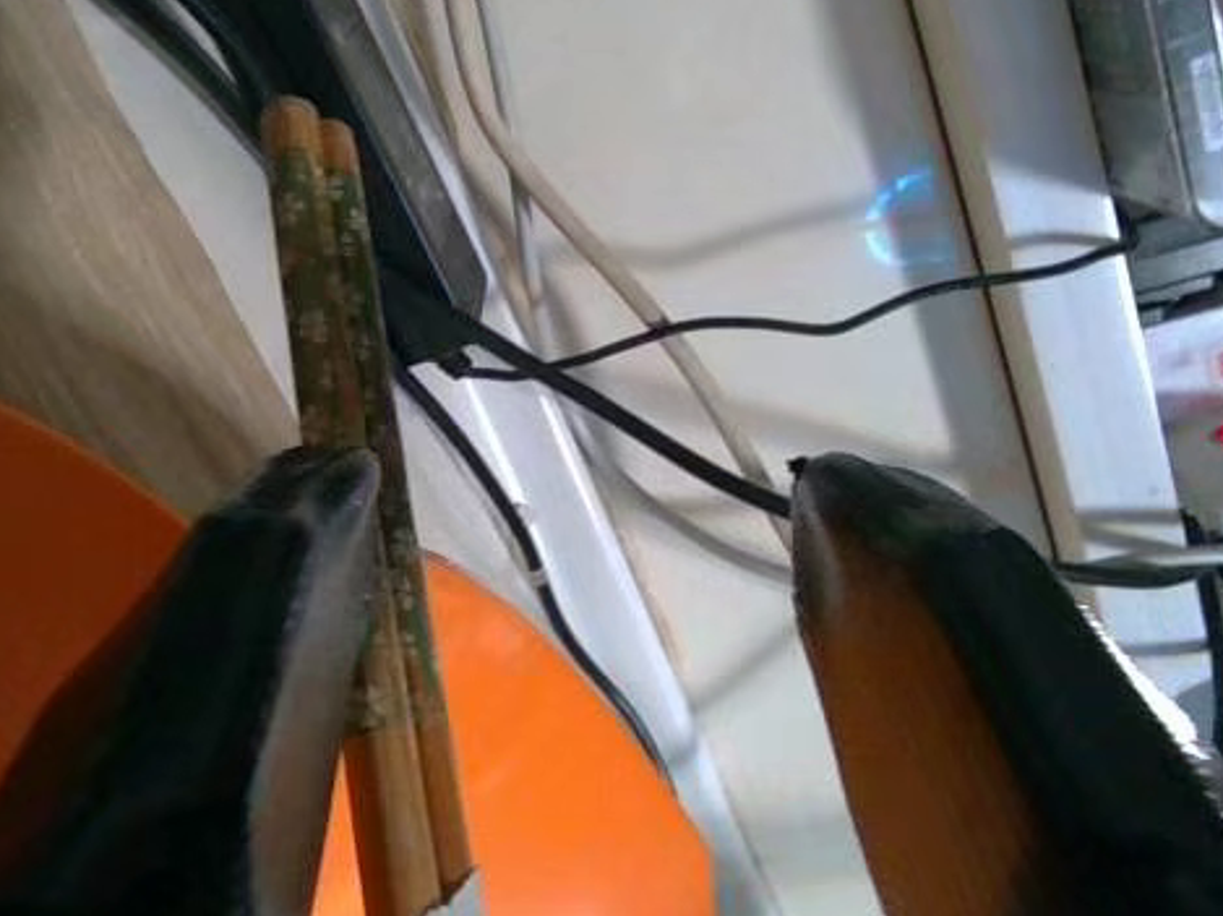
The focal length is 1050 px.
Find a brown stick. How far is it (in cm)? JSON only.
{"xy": [366, 324], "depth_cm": 12.7}
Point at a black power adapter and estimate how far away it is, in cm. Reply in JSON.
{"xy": [290, 3], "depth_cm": 30.2}
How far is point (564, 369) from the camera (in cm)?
39.3
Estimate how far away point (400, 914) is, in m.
0.105
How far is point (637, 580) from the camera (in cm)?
45.9
